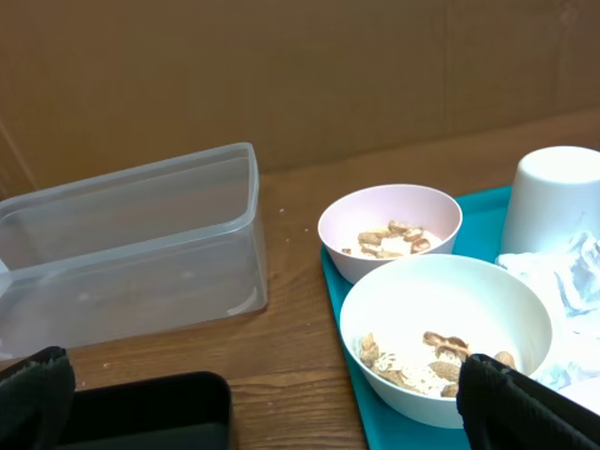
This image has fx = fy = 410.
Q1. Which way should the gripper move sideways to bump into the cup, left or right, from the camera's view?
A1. Right.

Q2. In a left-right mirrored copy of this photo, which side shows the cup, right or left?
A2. Left.

